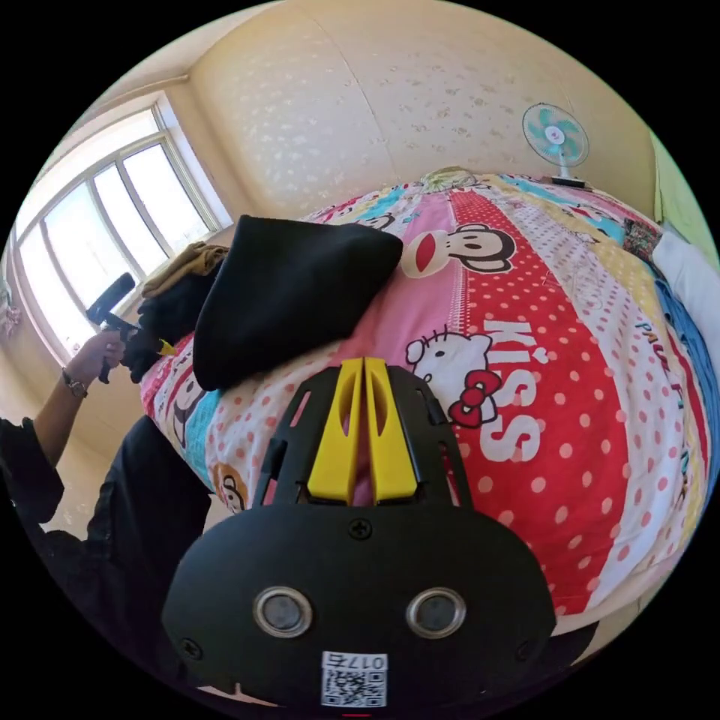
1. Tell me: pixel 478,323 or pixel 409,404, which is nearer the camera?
Pixel 409,404.
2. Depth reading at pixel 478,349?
13.1 centimeters.
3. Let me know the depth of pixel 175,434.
21.6 centimeters.
